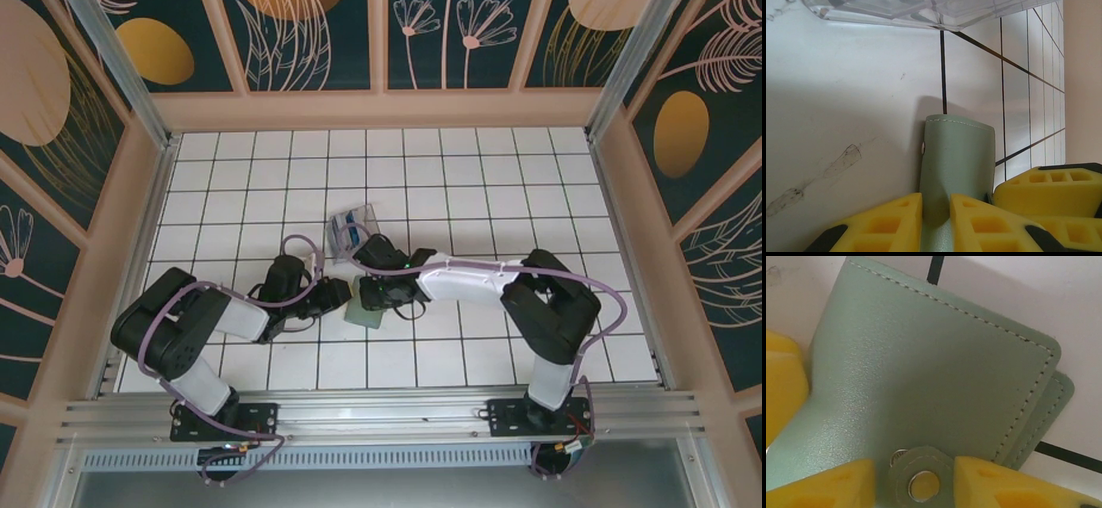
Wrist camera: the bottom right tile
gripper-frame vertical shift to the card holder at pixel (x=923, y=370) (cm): up: 3
